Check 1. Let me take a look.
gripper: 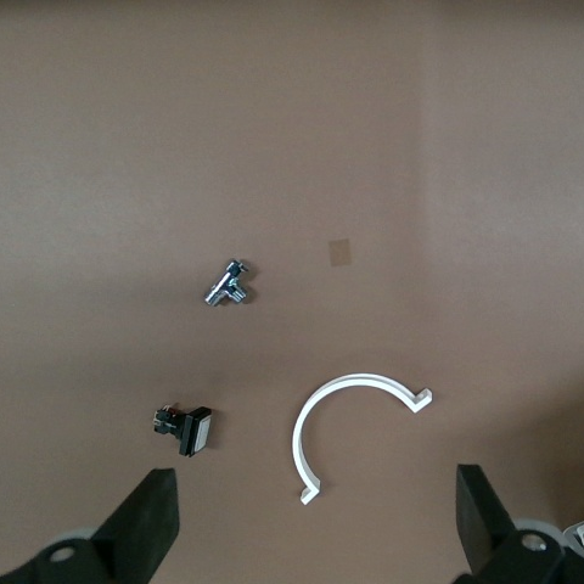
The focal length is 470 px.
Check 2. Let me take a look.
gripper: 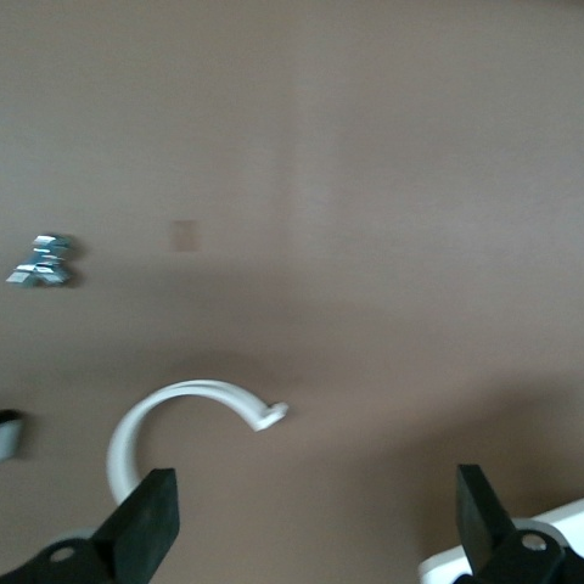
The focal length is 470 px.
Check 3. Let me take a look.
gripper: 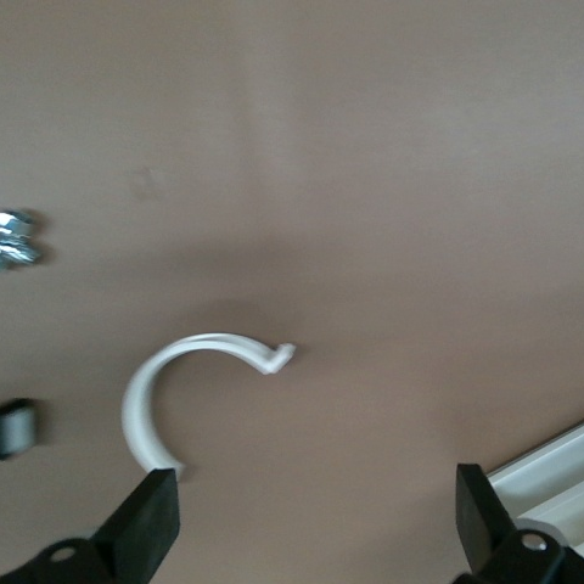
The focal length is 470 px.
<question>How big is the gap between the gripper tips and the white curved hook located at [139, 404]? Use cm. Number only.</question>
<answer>34.4</answer>
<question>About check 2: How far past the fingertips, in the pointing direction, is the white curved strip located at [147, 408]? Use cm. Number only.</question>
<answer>28.7</answer>
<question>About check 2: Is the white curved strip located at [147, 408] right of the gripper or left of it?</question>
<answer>left</answer>
